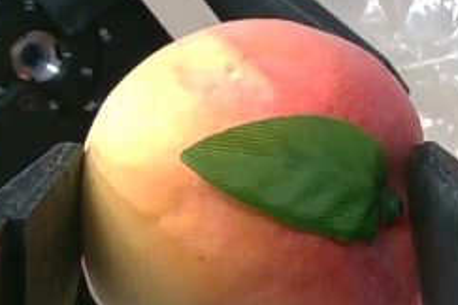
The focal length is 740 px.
Q1. For a person standing where the camera is and facing the same way, which hand, left or right, is nearer to the green leaf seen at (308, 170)?
A1. right

Q2. To find the green leaf in a copy of this photo rotated 180 degrees, should you look on the left or right?
A2. left

